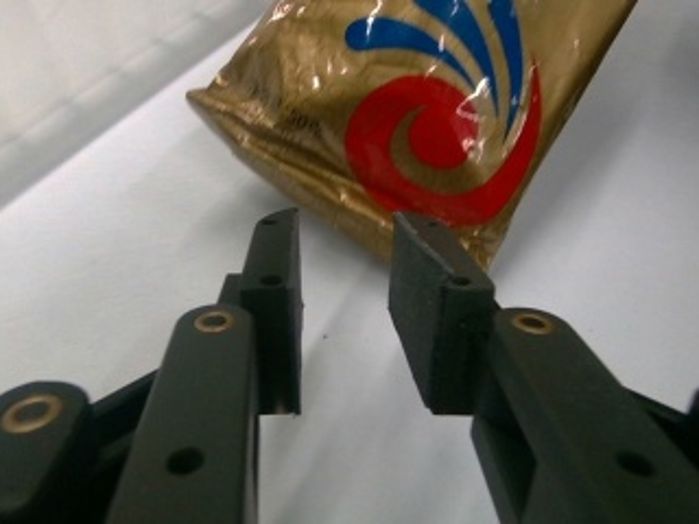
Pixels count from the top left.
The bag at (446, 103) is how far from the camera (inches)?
4.9 in
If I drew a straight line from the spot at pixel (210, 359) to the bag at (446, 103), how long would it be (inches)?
3.6 in
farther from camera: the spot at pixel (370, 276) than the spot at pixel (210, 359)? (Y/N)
Y
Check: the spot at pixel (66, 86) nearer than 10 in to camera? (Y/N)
Y
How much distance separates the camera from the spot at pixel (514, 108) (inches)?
5.0 in
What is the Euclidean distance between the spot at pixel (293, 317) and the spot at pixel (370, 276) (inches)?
2.6 in
